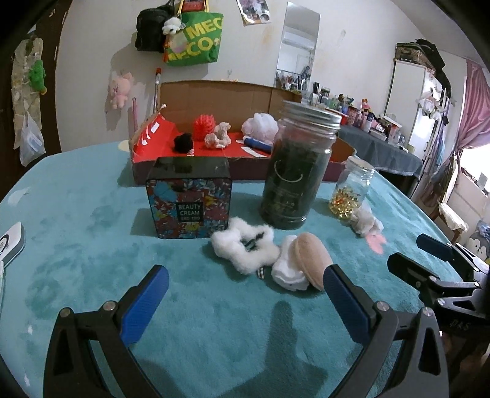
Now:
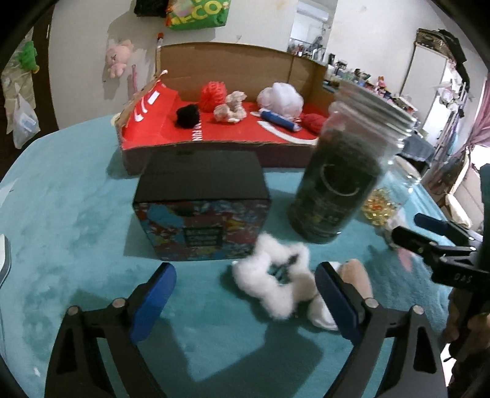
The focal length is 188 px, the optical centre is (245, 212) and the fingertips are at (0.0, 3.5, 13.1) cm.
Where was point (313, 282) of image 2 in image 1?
[276, 252]
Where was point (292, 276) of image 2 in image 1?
[259, 247]
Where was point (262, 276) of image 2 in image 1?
[232, 240]
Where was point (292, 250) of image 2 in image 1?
[259, 230]
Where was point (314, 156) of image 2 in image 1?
[271, 159]
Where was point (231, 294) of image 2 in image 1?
[210, 259]
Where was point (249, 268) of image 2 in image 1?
[222, 235]
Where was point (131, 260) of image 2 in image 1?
[136, 237]
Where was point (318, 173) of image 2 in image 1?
[274, 170]
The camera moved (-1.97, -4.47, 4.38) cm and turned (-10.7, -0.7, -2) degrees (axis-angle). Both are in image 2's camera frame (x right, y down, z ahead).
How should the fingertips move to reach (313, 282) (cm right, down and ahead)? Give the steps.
Same point in image 1: (276, 252)
Lens distortion: too large to triangulate
Estimated depth ≈ 11.8 cm
Right of the camera ≈ 4.7 cm
Down from the camera ≈ 4.9 cm
Offset = (right, down, depth) - fingertips = (4.7, 4.9, 11.8) - (0.0, 3.5, 13.1) = (4.7, 1.4, -1.3) cm
Between the fingers? maybe
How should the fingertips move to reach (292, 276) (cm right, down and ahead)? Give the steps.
Same point in image 1: (259, 247)
Lens distortion: small
Corrected for the turn = (259, 247) rotated by (10.7, 0.7, 2) degrees = (260, 212)
Parallax in y = 212 - 276 = -64 px
Pixels from centre = 212 - 212 = 0 px
Depth = (focal length * move down - pixels from centre * move ahead) / parallax = (188 * (-4.47) - 0 * 4.38) / (-64) = (-840.36 - 0) / (-64) = -840.36 / (-64) = 13.1 cm
Right of the camera ≈ 3.5 cm
Down from the camera ≈ 4.8 cm
Offset = (right, down, depth) - fingertips = (3.5, 4.8, 13.1) - (0.0, 3.5, 13.1) = (3.5, 1.3, 0.0) cm
Between the fingers? maybe
